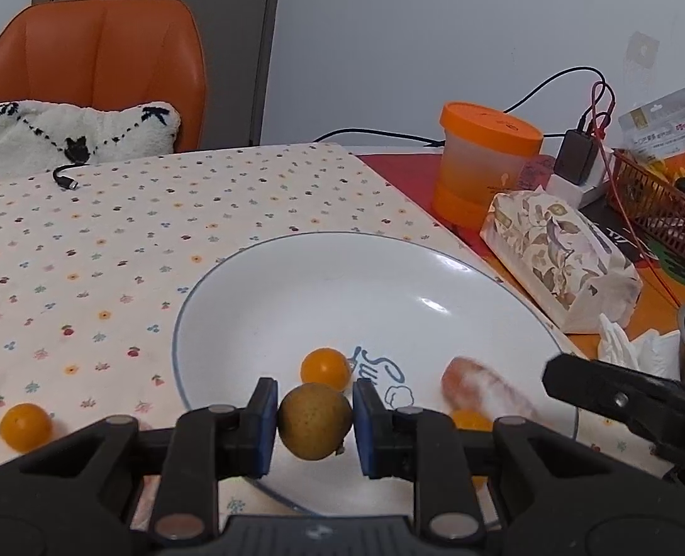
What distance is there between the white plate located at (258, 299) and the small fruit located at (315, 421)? 140 mm
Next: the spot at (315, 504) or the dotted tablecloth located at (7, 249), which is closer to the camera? the spot at (315, 504)
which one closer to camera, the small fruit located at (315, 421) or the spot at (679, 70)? the small fruit located at (315, 421)
